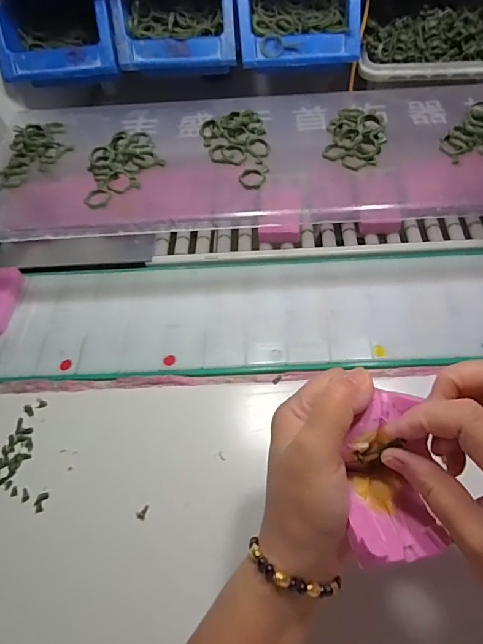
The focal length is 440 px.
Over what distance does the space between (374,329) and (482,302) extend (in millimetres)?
107

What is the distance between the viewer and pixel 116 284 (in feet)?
1.531

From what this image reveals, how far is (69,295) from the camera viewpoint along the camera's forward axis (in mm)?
463

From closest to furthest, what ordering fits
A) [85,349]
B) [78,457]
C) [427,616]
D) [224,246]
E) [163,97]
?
[427,616] → [78,457] → [85,349] → [224,246] → [163,97]

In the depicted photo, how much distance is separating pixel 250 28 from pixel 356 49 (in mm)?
109

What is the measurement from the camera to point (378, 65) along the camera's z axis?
425 millimetres

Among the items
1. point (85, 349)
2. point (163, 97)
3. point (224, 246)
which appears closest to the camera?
point (85, 349)

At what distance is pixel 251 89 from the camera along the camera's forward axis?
0.644m

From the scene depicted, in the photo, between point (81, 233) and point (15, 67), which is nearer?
point (81, 233)

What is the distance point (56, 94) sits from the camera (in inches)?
24.49

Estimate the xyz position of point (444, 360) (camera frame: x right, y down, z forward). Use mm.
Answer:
(181, 34, 382)

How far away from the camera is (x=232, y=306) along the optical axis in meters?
0.433

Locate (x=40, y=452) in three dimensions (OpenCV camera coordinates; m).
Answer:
(-0.164, 0.105, 0.396)

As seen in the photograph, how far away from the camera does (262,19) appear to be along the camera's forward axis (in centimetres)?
42.8

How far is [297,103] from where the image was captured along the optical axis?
43.3 centimetres

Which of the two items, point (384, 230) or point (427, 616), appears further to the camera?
point (384, 230)

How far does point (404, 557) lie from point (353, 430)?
2.59 inches

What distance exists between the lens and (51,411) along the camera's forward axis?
412 millimetres

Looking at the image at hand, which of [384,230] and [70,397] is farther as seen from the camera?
[384,230]

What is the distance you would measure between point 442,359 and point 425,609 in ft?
0.609

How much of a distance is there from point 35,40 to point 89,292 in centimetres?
28.9

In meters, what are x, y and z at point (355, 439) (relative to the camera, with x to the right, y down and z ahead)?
(0.065, 0.065, 0.252)

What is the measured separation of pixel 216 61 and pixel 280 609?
1.509 feet
